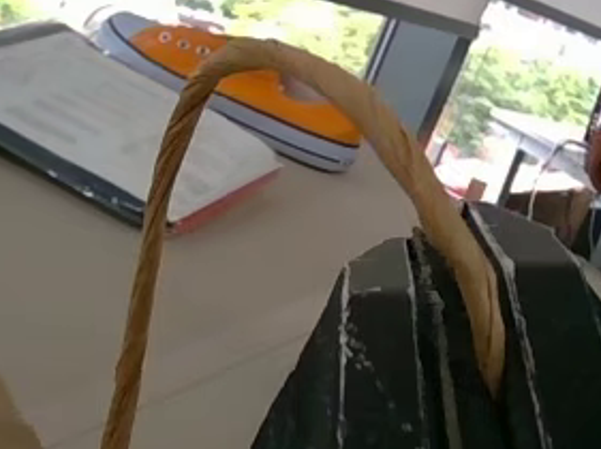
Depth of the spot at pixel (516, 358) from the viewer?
In this image, the depth of the spot at pixel (516, 358) is roughly 2.5 inches.
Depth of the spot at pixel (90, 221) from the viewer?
In this image, the depth of the spot at pixel (90, 221) is roughly 20.3 inches.
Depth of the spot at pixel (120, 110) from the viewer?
In this image, the depth of the spot at pixel (120, 110) is roughly 24.3 inches.
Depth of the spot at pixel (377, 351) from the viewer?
In this image, the depth of the spot at pixel (377, 351) is roughly 2.6 inches.
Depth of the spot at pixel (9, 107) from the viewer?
In this image, the depth of the spot at pixel (9, 107) is roughly 22.4 inches.
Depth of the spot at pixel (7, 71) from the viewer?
In this image, the depth of the spot at pixel (7, 71) is roughly 23.8 inches.
